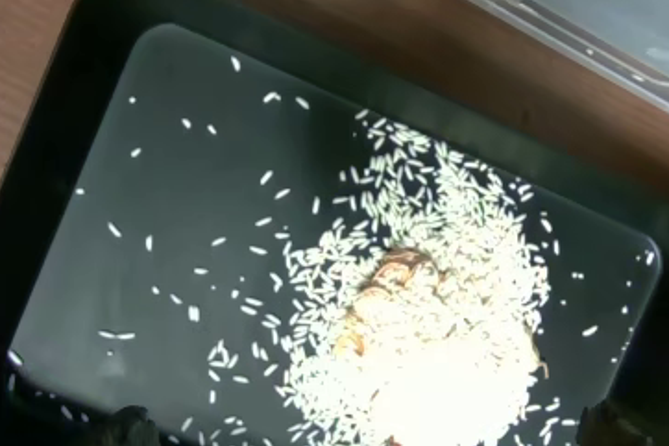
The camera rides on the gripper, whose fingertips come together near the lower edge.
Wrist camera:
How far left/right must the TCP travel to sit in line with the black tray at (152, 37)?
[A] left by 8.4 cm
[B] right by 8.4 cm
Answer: A
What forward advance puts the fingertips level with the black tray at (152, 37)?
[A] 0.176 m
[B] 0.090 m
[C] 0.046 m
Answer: A
